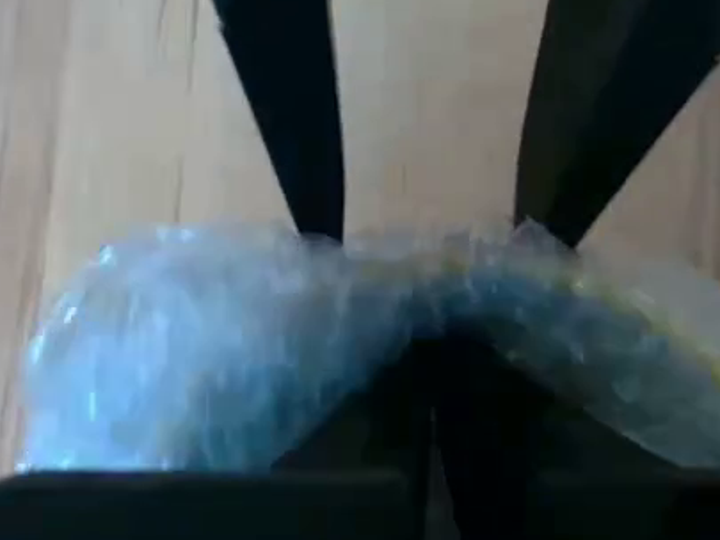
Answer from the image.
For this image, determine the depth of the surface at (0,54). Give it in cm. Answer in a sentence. The distance between the lens and the surface at (0,54) is 16.9 cm.
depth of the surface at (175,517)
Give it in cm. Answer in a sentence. The estimated depth of the surface at (175,517) from the camera is 3.5 cm.
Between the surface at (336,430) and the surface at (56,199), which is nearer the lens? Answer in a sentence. Of the two, the surface at (56,199) and the surface at (336,430), the one nearest the camera is the surface at (336,430).
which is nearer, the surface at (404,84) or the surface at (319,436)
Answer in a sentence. Of the surface at (404,84) and the surface at (319,436), the lower depth value goes to the surface at (319,436).
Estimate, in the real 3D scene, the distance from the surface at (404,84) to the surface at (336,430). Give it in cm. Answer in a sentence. The real-world distance between the surface at (404,84) and the surface at (336,430) is approximately 11.5 cm.
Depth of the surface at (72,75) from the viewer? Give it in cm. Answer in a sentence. The image puts the surface at (72,75) at a depth of 16.6 cm.
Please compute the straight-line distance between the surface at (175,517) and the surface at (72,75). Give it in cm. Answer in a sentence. From the surface at (175,517) to the surface at (72,75) it is 16.5 cm.
